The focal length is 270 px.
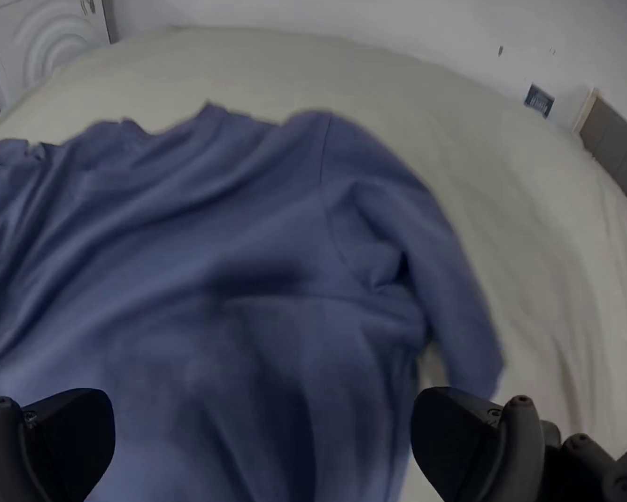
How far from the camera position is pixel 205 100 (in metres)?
0.20

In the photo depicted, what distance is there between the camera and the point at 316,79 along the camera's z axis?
0.844 feet

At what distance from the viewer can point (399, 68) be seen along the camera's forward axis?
14.32 inches

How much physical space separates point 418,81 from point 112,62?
18.17 inches

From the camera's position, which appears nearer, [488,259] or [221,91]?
[488,259]

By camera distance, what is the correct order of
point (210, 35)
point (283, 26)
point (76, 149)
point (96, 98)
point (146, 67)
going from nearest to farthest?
1. point (76, 149)
2. point (96, 98)
3. point (146, 67)
4. point (210, 35)
5. point (283, 26)

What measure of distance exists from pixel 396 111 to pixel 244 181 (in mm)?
194

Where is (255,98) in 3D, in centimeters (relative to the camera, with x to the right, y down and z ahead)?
(-4.6, -13.7, 21.0)

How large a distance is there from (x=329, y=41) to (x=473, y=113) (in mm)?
275

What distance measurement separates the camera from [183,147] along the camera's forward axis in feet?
0.52

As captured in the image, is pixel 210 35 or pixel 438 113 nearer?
pixel 438 113

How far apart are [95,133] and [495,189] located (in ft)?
1.16

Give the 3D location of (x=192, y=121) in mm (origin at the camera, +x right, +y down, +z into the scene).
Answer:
(-87, -99, 172)

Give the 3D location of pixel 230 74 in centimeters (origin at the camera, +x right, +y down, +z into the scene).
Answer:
(-8.0, -19.0, 23.6)

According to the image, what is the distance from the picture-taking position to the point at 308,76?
25.8 centimetres

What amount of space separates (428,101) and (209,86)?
0.26 metres

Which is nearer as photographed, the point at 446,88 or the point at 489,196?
the point at 489,196

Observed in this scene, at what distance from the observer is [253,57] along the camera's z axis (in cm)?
27.9

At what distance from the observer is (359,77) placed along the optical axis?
0.29 m

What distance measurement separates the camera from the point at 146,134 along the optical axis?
6.35 inches

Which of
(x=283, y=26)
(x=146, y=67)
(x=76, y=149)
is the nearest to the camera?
(x=76, y=149)

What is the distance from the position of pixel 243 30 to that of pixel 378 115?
1.185ft

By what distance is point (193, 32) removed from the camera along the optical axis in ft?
1.16
